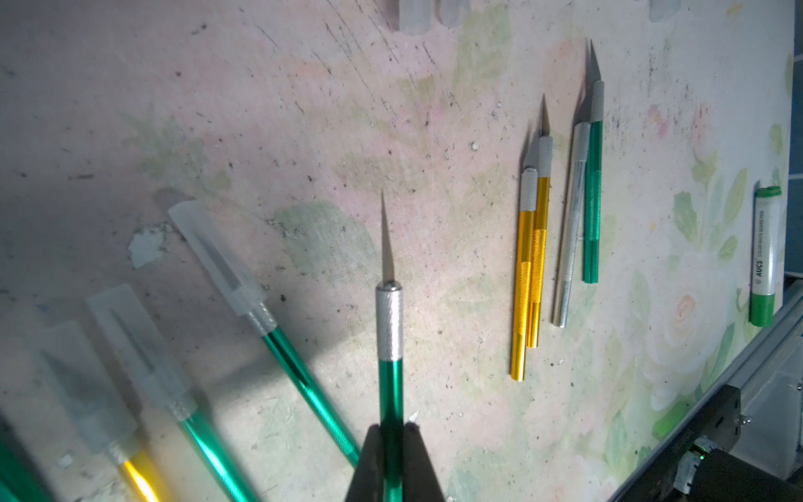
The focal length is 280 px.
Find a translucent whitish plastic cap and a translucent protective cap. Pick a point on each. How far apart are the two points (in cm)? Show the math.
Translucent whitish plastic cap: at (232, 277), depth ≈ 10.3 cm
Translucent protective cap: at (118, 311), depth ≈ 9.2 cm
Difference across the image ≈ 3.3 cm
Depth difference = 10.3 - 9.2 = 1.1 cm
Total distance = sqrt(difference across the image^2 + depth difference^2) = sqrt(3.3^2 + 1.1^2) = 3.5 cm
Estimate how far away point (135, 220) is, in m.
0.092
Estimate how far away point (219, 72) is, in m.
0.095
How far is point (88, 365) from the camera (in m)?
0.091
